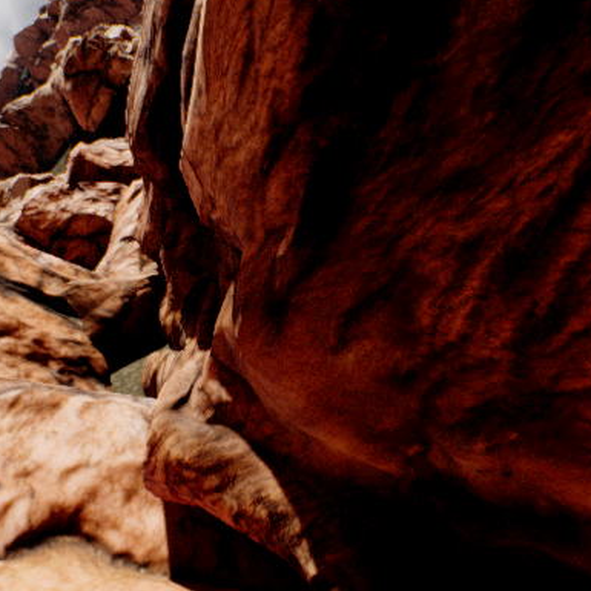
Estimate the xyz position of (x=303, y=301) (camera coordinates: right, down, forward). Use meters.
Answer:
(0.07, 0.07, 5.81)

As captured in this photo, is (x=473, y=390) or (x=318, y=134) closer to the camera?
(x=473, y=390)

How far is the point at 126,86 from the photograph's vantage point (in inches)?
2543

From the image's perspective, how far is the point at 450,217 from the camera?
471cm

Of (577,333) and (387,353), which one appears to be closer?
(577,333)

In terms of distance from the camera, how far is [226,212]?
278 inches

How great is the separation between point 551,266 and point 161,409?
724cm

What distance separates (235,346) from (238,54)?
4316 millimetres

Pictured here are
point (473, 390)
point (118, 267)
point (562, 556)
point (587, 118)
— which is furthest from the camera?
point (118, 267)

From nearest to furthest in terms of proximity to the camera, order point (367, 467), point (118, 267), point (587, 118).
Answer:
point (587, 118) < point (367, 467) < point (118, 267)

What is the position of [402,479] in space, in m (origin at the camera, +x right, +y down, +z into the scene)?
(1.32, 2.30, 6.17)

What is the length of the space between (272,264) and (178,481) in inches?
176

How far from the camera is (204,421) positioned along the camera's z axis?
8856 mm

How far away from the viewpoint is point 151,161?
1250 cm

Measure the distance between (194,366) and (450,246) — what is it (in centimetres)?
694

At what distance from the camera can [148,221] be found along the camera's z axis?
1996 cm

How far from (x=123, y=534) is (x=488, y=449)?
25.9ft

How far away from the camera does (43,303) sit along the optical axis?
19.5 m

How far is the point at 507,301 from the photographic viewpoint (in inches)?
174

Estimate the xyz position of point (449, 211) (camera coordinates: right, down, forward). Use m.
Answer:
(1.43, -0.79, 4.75)

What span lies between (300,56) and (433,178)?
1849 mm

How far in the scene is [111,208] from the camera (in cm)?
3388

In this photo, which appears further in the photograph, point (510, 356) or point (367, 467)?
point (367, 467)
